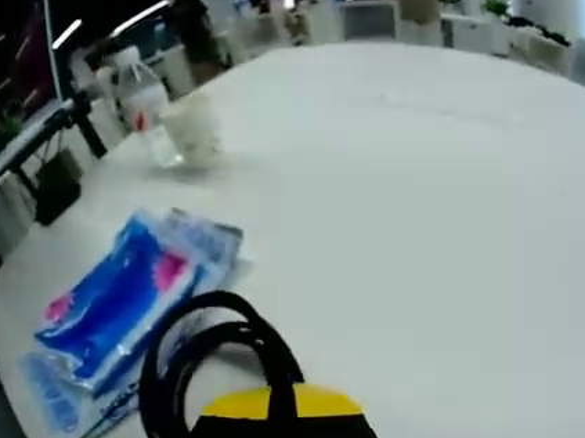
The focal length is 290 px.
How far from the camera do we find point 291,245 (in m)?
0.22

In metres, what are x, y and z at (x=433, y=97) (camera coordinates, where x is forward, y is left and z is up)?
(0.403, -0.225, 0.199)

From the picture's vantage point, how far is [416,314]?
0.16 metres

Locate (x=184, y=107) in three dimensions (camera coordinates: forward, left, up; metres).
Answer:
(0.327, 0.129, 0.142)

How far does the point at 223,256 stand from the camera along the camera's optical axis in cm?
20.3

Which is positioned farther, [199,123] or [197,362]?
[199,123]

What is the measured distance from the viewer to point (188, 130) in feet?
0.97

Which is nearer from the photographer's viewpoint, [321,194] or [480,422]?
[480,422]

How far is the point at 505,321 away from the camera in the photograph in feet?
0.46

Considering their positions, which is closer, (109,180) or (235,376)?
(235,376)

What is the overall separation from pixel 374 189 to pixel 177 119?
212 mm

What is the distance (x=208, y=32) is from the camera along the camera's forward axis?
2.85 meters

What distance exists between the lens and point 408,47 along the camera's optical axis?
749 millimetres

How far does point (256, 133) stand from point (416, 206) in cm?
24.6

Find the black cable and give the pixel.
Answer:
(210, 359)

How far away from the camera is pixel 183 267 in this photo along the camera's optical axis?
20.4 cm

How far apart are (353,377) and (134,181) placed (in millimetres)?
374

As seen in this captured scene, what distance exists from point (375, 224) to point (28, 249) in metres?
0.49
